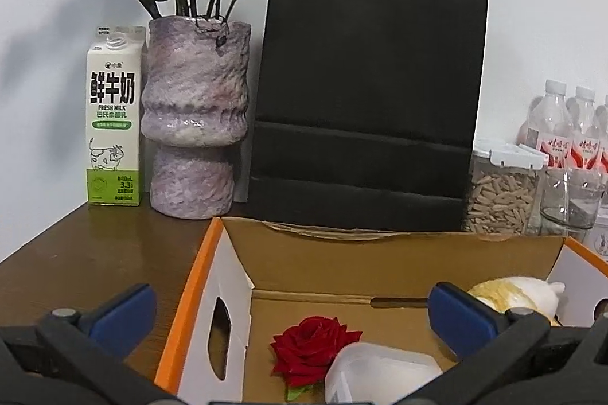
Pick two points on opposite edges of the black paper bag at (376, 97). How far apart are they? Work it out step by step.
Real span ≈ 25.6 cm
Edge pixels: (257, 84), (477, 109)
Apparent span = √((477 - 257)² + (109 - 84)²) = 221 px
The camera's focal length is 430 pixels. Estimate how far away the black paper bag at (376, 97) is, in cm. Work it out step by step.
Distance = focal length × real span / apparent span = 430 × 25.6 / 221 = 49.8 cm
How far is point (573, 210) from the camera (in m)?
0.486
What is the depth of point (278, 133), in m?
0.488
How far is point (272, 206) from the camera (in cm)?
50.5
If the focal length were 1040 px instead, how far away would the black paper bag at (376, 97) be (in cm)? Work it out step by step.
Distance = focal length × real span / apparent span = 1040 × 25.6 / 221 = 120.5 cm
